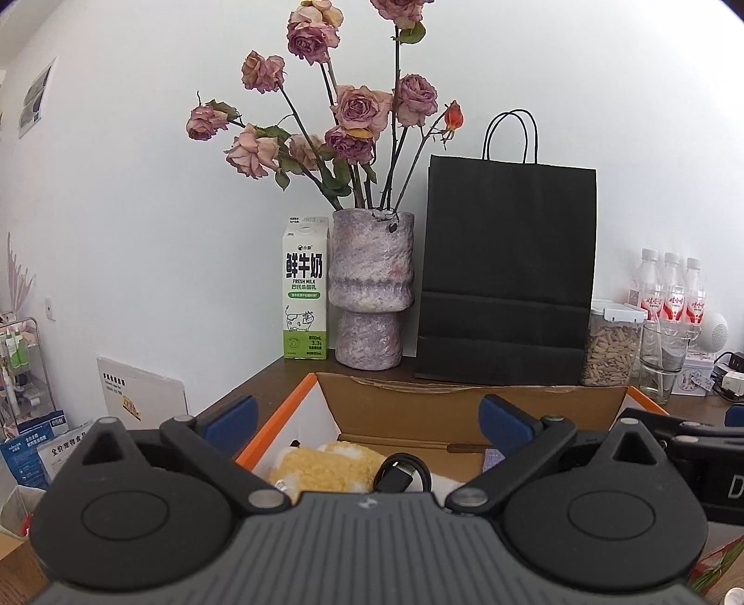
[request] Going by the picture, should the black paper bag at column 510, row 231 be shifted left or right to make it less off-centre?
[reply] Left.
[request] Was the camera aimed too far left to have the black paper bag at column 510, row 231 centred?
[reply] Yes.
